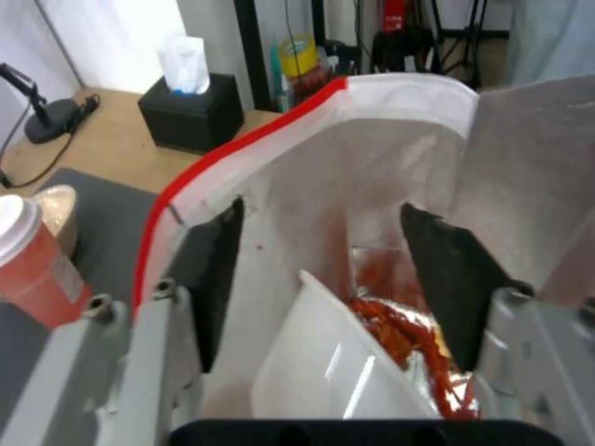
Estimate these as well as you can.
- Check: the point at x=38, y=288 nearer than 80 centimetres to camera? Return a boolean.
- True
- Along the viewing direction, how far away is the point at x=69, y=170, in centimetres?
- 73.9 centimetres
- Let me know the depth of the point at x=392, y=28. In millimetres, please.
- 2250 millimetres
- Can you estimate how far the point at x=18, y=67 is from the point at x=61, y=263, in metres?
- 0.956 metres
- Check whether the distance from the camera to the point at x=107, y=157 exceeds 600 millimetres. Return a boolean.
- True
